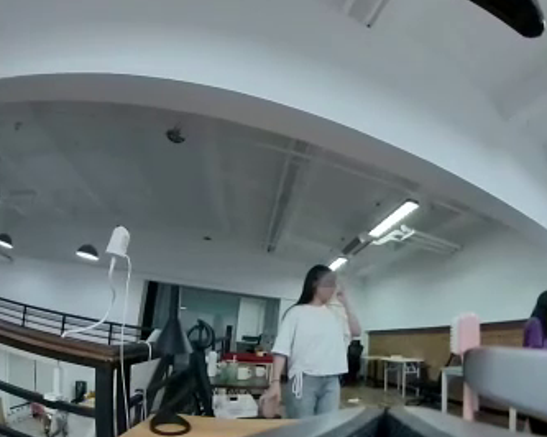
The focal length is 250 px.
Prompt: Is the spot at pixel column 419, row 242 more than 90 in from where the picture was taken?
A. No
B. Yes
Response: B.

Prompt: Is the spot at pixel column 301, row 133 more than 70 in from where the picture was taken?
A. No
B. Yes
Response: A.

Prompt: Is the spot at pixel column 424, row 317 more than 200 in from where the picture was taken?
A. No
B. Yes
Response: A.

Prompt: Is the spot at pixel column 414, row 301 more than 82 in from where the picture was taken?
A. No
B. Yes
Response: B.

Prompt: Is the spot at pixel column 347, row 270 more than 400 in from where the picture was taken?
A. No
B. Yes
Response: A.

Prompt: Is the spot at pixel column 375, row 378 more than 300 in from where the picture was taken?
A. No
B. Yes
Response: A.

